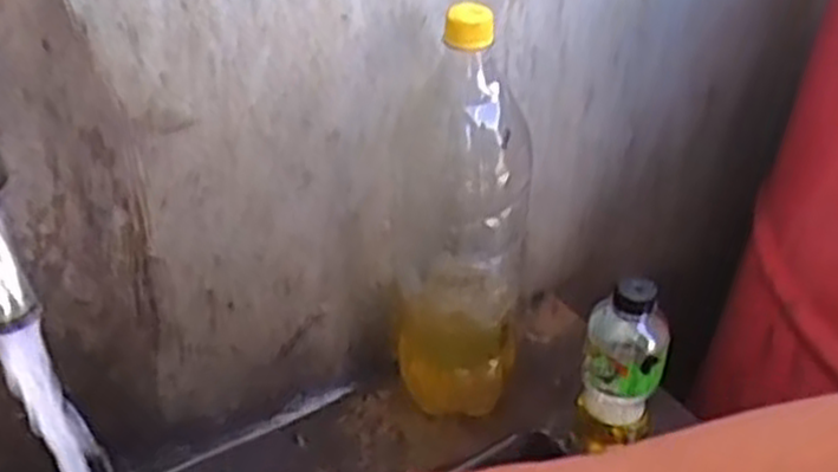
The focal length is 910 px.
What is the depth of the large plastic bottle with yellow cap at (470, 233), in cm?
66.0
